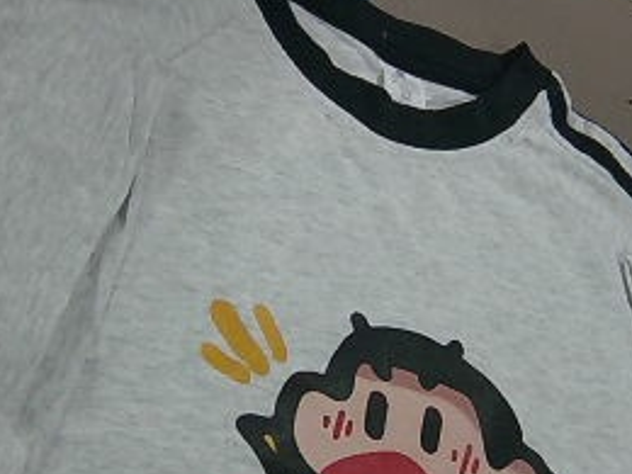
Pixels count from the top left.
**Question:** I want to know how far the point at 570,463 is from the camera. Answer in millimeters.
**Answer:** 491 mm

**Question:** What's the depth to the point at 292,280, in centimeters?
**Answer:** 44.3 cm

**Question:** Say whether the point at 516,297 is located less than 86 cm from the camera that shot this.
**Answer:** yes

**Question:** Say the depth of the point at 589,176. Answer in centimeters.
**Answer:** 57.9 cm

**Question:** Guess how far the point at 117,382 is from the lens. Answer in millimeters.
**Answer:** 380 mm

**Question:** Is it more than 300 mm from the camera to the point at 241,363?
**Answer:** yes

